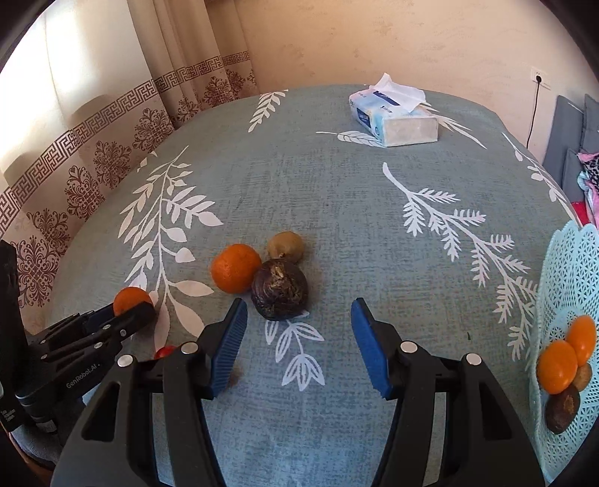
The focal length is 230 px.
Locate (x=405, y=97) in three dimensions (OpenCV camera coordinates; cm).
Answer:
(14.9, -20.3, 24.3)

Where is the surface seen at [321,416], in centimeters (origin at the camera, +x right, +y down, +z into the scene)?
(1.5, 10.2, 11.0)

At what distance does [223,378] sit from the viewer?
0.071 meters

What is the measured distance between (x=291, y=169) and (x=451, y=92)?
1046mm

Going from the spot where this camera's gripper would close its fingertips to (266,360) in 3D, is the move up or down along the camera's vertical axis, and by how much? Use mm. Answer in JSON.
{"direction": "down", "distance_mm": 40}

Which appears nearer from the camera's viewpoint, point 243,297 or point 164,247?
point 243,297

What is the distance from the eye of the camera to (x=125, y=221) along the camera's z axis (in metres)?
0.270

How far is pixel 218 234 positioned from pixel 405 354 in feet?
0.660

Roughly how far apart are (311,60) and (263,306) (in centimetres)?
107.5

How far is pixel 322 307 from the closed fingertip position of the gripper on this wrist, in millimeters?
33

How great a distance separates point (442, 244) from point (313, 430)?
0.170m

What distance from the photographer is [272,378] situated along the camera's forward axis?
0.131 m

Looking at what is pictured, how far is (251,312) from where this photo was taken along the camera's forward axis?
16.3cm

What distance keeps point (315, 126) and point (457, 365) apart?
361 millimetres

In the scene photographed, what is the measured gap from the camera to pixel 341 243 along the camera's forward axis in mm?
188

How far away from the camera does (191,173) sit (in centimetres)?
31.2

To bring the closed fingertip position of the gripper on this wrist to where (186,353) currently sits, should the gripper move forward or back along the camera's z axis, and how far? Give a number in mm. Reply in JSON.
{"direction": "back", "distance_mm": 60}

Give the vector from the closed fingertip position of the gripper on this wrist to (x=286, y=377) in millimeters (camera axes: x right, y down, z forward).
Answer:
(-8, 47, 2)

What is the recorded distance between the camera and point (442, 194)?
0.200m

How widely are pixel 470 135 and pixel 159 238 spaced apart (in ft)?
1.567

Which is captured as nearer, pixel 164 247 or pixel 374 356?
pixel 374 356

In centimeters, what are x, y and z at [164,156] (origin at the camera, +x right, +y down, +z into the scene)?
(-26.8, -18.2, 38.5)

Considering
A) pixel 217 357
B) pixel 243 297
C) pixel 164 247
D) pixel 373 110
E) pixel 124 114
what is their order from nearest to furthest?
pixel 217 357, pixel 243 297, pixel 164 247, pixel 373 110, pixel 124 114

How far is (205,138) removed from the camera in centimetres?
39.4

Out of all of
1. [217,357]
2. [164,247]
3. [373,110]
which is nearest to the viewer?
[217,357]

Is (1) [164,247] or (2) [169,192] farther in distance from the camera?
(2) [169,192]

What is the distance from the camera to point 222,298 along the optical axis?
0.177m
